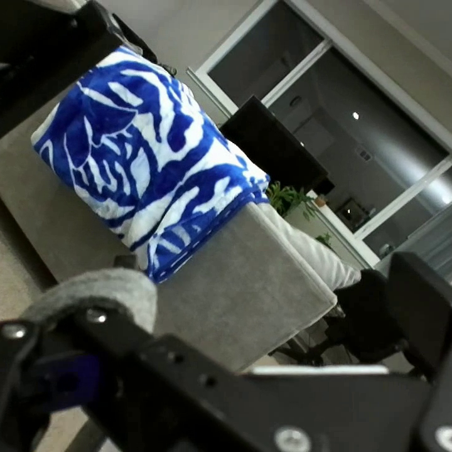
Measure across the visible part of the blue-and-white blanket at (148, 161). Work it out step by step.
True span ≈ 41.4 cm
Edge pixels: (94, 211), (203, 112)
Span in pixels = sqrt((203 - 94)^2 + (211 - 112)^2) = 147 px
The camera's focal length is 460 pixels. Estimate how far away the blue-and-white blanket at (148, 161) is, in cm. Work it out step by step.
Depth = focal length * true span / span in pixels = 460 * 41.4 / 147 = 129.6 cm
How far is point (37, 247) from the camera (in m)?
1.574
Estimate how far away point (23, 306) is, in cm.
149.0
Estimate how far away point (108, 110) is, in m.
1.273
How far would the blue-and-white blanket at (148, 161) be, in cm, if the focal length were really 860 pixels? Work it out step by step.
Depth = focal length * true span / span in pixels = 860 * 41.4 / 147 = 242.2 cm
